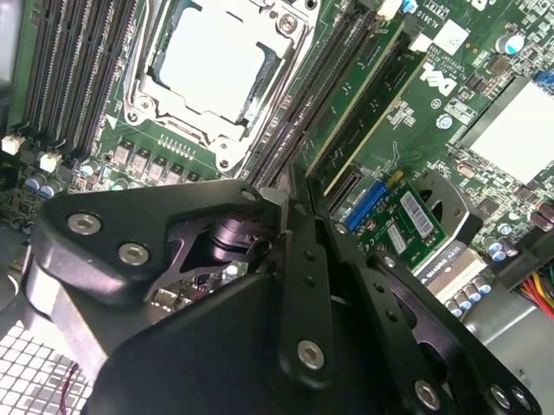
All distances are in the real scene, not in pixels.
distance from the point at (278, 328) to the point at (64, 42) is roughly 0.179 meters
Measured from the camera, the point at (287, 54) is 0.167 meters away.
distance from the point at (287, 54) to the point at (406, 179) is roughly 0.089 meters
The point at (482, 242) has a depth from the camera of 0.225 meters.
The picture puts the point at (278, 328) at a depth of 0.070 meters.
Measured in 3D, the distance from the point at (543, 330) to the point at (14, 86) is 0.333 meters.
